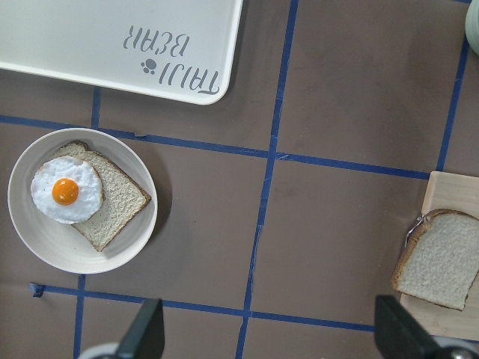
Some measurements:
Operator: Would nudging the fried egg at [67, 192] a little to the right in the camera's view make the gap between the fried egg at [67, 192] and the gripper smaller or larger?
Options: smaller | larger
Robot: smaller
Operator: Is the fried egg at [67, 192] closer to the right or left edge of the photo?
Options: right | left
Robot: left
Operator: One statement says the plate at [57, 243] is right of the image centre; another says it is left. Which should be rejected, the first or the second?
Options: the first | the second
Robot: the first
